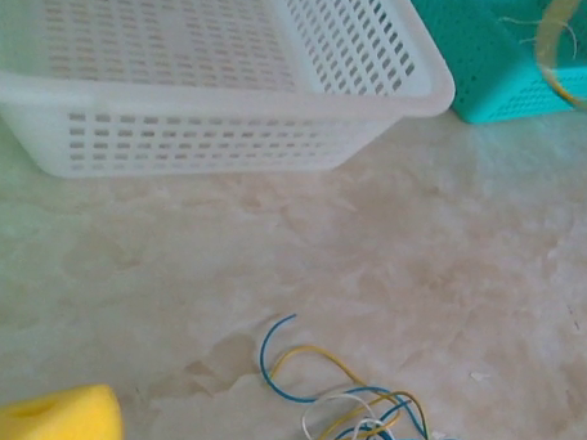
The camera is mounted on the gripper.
Is the white basket @ (138, 45) less than 80 cm away from the gripper tips or not?
a: Yes
b: No
a

